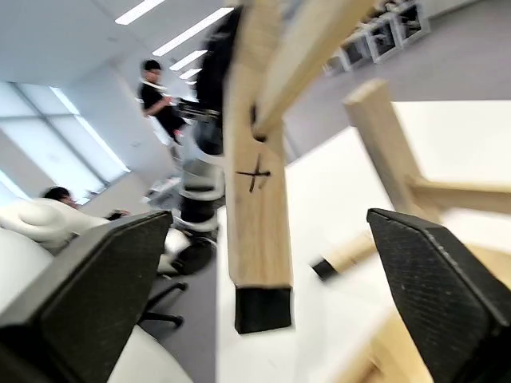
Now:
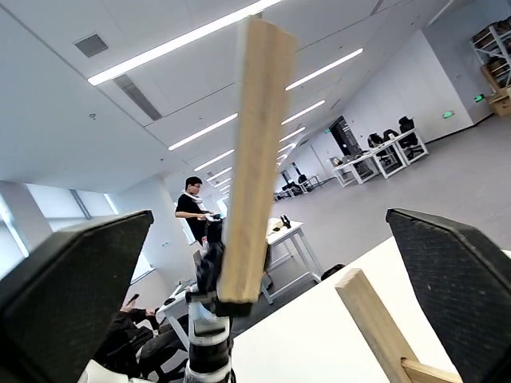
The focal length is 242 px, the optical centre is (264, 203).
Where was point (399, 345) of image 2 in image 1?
[407, 162]
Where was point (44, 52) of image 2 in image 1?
out of view
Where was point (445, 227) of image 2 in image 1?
on the gripper
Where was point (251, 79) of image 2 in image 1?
out of view
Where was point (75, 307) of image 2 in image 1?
on the gripper
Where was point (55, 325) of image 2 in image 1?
on the gripper
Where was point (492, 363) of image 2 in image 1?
on the gripper
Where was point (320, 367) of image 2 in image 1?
[305, 223]
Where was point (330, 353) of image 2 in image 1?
[314, 212]
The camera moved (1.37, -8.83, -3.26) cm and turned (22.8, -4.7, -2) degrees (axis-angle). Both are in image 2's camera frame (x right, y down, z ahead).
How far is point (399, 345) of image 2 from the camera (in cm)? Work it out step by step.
In image 1: (407, 162)
Lens distortion: small
With the camera's turn undone = (407, 162) rotated by (-22.8, 4.7, 2) degrees = (438, 266)
Parallax in y = 266 − 345 = -79 px
Pixels from centre = 266 − 203 = 63 px
Depth = (focal length × move down − pixels from centre × move ahead) / parallax = (242 × (-8.83) − 63 × (-3.26)) / (-79) = (-2136.86 − (-205.38)) / (-79) = -1931.48 / (-79) = 24.4 cm
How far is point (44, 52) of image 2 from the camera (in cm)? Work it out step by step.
In image 1: out of view, so can't triangulate
Estimated depth ≈ 179.9 cm
